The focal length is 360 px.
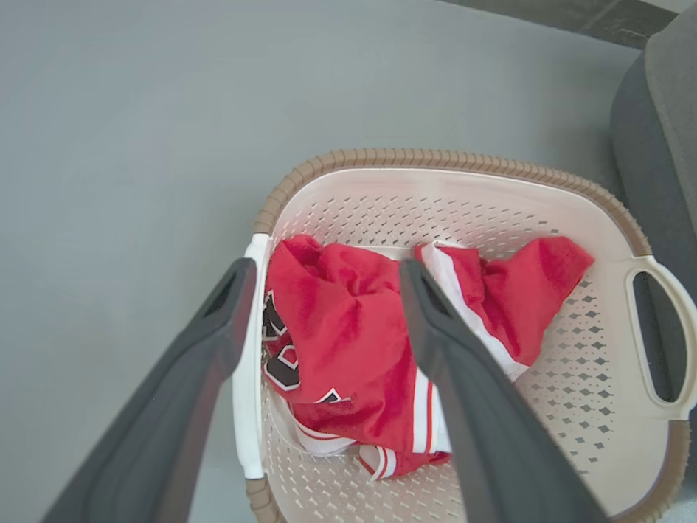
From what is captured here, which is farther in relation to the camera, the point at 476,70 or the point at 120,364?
the point at 476,70

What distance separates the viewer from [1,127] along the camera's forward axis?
0.873 ft

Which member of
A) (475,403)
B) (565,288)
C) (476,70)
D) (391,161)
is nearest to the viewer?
(475,403)

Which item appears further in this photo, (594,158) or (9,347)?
(594,158)

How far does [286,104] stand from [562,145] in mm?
342

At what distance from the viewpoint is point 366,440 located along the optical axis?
25.7cm

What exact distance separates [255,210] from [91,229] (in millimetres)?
137

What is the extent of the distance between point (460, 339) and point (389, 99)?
372 millimetres

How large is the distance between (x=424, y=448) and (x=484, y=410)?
0.22 metres

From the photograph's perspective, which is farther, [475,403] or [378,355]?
[378,355]

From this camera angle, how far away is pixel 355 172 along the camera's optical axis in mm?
218

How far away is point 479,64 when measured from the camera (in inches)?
17.71

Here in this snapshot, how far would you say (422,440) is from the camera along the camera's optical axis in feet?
0.86

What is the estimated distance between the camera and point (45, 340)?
253mm

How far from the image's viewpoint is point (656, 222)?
36.7 centimetres

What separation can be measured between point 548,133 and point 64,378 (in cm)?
56.3

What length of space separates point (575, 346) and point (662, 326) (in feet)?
0.50

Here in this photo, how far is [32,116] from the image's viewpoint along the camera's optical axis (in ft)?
0.91

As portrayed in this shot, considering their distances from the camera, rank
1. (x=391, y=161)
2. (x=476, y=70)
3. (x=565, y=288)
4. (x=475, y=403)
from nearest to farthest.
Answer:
(x=475, y=403) < (x=391, y=161) < (x=565, y=288) < (x=476, y=70)

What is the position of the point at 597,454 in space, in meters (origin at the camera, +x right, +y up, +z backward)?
(0.172, -0.134, -0.262)

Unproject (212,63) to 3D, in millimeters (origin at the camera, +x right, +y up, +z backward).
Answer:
(-135, 197, -339)

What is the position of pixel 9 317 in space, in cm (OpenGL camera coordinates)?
(-25.8, -4.3, -24.7)

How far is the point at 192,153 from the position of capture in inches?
12.46
